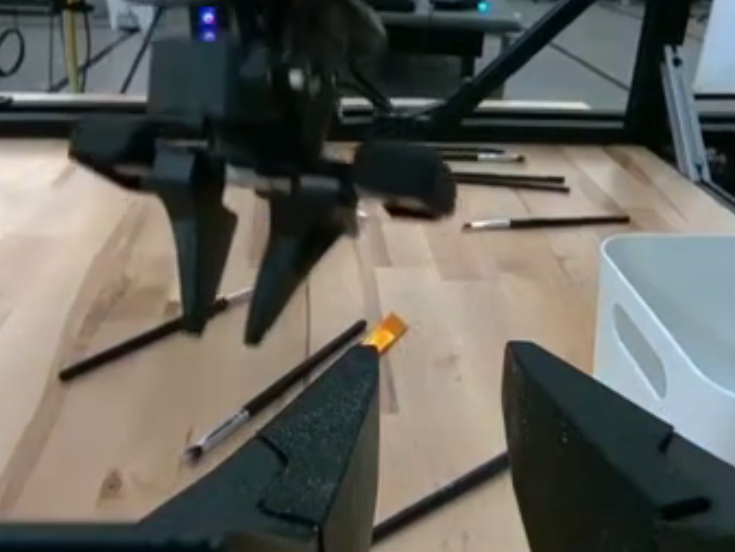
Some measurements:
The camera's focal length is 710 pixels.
Q: How far is the spot at [666, 474] away from the spot at [470, 393], in centimeters?
A: 29.9 cm
Q: How far would I have to move to get from the spot at [598, 125] to the spot at [169, 94] in a straight line, in centimeters?
A: 56.3 cm
Q: need distance the spot at [456, 463] to the spot at [251, 476]
Answer in centimeters.
A: 26.2 cm
Q: Of the spot at [169, 94] and the spot at [470, 393], is the latter farther from the camera? Answer yes or no.
A: yes
Q: depth of the spot at [666, 474]
Answer in centimeters.
A: 6.6 cm
